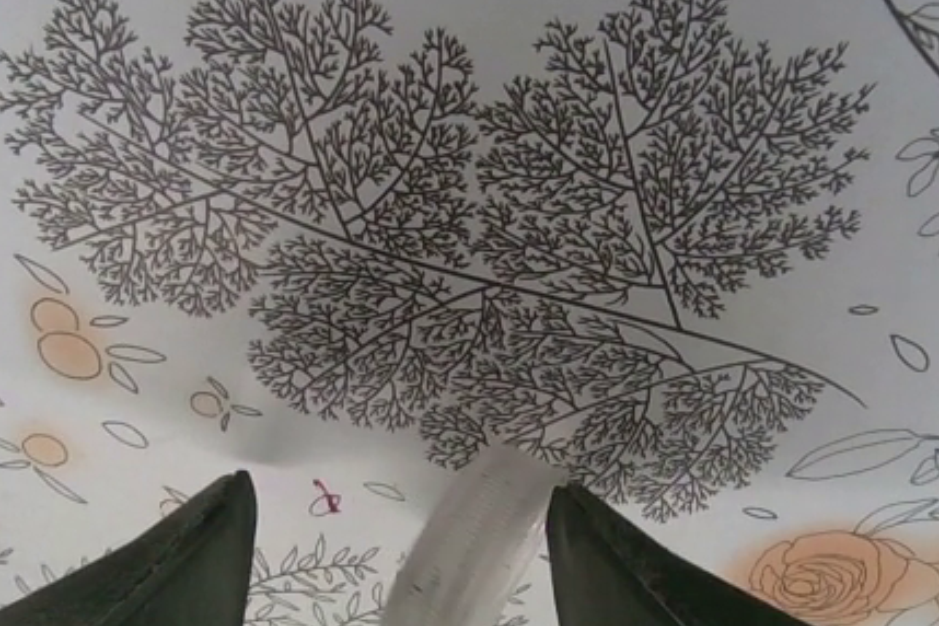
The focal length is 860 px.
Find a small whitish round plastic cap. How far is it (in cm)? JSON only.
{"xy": [476, 548], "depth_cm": 14.3}
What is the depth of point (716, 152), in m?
0.116
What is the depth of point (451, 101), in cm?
11.6
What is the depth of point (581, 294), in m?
0.130
